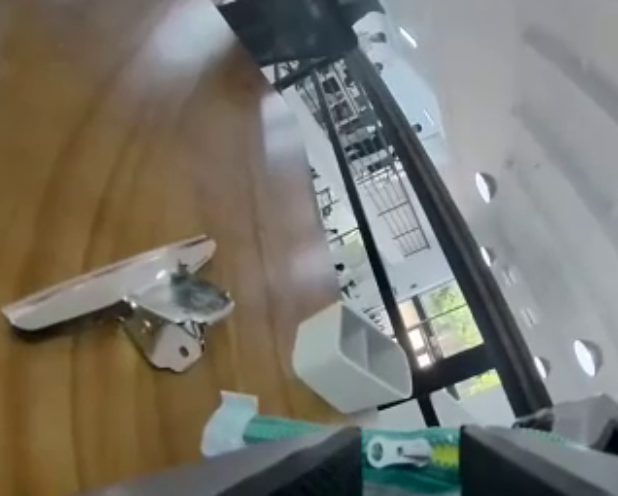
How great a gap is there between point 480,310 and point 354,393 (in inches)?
14.23

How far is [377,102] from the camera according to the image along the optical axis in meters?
0.919

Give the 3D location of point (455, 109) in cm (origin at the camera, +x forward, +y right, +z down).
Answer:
(429.7, 229.0, -240.7)

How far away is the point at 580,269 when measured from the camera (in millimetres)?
3318

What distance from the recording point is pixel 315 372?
0.301 meters

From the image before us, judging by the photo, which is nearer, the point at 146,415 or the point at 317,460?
the point at 317,460

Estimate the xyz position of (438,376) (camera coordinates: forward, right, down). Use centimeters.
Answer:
(51.7, 25.2, 26.3)

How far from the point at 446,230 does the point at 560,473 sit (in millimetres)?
641

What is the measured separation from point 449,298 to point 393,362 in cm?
575.3

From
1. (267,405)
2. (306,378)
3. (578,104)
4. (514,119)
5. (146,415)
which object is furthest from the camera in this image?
(514,119)

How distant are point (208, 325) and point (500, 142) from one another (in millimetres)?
5838

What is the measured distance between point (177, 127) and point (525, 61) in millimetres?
5122

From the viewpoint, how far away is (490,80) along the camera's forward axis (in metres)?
3.709

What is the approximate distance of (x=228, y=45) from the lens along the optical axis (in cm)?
56.6

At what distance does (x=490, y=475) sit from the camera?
63mm

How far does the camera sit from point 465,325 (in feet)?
16.823

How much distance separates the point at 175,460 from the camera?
0.513 ft

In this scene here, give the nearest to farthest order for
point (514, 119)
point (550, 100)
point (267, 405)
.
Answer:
point (267, 405)
point (550, 100)
point (514, 119)

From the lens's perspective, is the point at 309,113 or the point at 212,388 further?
the point at 309,113

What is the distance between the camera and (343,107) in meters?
4.857

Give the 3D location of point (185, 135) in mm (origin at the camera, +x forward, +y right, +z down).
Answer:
(329, -140, -123)

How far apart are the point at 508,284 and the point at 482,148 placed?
297.6 centimetres

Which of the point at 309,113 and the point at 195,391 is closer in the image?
the point at 195,391
